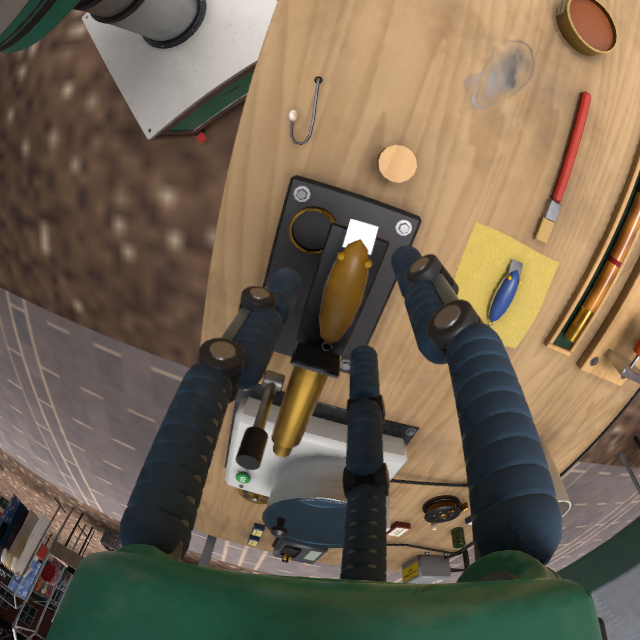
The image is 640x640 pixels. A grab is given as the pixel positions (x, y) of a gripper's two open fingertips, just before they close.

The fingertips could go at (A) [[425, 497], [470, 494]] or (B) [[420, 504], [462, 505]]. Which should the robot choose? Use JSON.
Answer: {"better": "B", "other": "slips"}

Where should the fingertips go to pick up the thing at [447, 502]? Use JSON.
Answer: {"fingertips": [[418, 514], [464, 505]]}

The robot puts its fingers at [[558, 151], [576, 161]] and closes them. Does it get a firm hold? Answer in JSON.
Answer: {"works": true}

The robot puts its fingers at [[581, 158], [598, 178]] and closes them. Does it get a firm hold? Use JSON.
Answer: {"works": false, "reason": "misses"}

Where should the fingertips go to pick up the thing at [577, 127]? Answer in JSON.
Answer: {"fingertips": [[553, 158], [575, 171]]}

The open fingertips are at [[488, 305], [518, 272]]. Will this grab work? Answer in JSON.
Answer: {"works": false, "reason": "too_narrow"}

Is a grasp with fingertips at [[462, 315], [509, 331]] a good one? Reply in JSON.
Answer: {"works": false, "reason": "slips"}

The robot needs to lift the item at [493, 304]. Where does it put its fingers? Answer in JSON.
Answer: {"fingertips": [[488, 283], [516, 296]]}

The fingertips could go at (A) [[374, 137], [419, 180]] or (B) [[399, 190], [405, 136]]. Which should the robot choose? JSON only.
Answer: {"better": "A", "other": "blocked"}

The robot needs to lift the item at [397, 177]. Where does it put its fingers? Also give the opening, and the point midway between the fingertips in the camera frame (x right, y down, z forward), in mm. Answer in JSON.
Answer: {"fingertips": [[349, 150], [436, 165]], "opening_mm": 79, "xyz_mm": [66, -145, 269]}

